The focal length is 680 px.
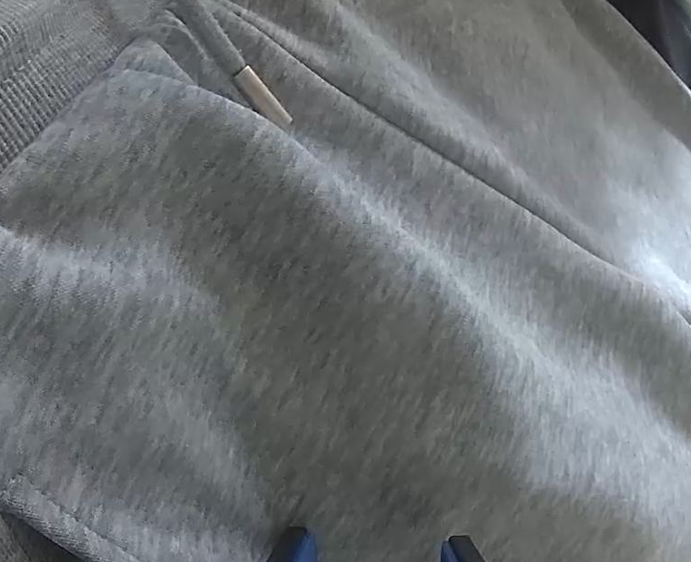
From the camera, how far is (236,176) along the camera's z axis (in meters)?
0.140

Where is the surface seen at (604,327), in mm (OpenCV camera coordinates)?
(87, 14, 217)

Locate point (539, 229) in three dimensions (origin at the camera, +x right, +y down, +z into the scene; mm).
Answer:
(63, -18, 216)

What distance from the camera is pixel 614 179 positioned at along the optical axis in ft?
1.014

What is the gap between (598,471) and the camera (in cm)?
18.4

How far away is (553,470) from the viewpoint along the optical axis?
0.568 ft

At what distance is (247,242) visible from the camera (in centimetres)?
14.2

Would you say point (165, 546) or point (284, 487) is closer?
point (165, 546)

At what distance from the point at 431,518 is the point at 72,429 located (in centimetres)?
8.6

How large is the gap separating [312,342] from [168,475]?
0.145 feet

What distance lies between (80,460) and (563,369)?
5.76 inches

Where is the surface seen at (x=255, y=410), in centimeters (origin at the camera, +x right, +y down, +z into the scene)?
(-1.9, 2.6, 13.7)

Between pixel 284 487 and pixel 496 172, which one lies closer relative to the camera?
pixel 284 487

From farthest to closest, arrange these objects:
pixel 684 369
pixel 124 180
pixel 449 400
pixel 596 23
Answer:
pixel 596 23 → pixel 684 369 → pixel 449 400 → pixel 124 180

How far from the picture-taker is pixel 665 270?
29.6cm

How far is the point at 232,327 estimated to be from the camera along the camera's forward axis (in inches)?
5.42

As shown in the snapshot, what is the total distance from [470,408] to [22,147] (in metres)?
0.119

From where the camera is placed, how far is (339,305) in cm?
15.1

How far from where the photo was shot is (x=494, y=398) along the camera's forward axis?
0.559 ft

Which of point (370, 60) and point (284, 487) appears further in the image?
point (370, 60)

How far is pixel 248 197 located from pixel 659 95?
0.344 m

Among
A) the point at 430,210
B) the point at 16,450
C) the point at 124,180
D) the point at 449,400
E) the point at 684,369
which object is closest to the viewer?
the point at 16,450

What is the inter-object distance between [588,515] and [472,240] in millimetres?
87
